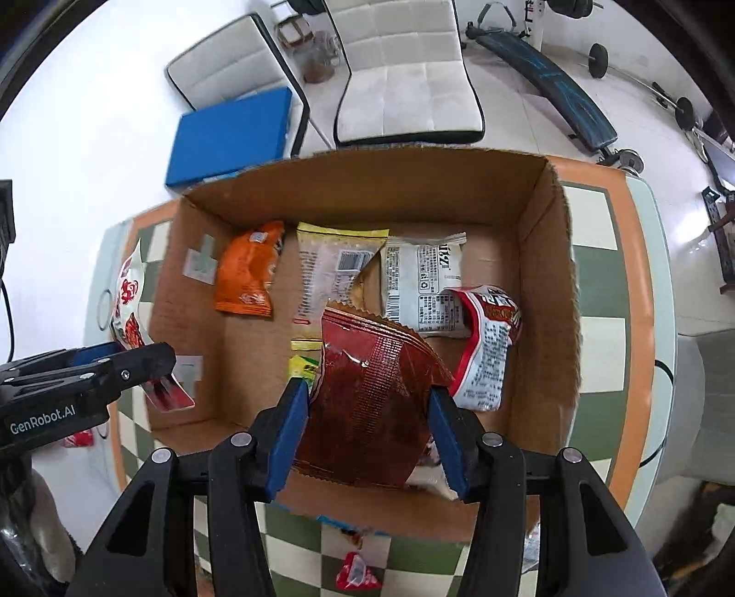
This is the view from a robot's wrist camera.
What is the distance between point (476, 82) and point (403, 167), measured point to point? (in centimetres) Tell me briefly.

~148.9 cm

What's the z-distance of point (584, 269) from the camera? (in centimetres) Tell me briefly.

21.9 cm, roughly.

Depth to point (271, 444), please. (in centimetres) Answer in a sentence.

That's 7.3 cm.

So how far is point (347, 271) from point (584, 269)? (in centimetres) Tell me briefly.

About 23.1 cm.

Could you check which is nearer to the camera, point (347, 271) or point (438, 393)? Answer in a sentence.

Point (438, 393) is nearer.

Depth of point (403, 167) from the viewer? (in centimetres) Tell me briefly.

18.7 cm or so.

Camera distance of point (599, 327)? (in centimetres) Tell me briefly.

Roughly 20.7 cm.

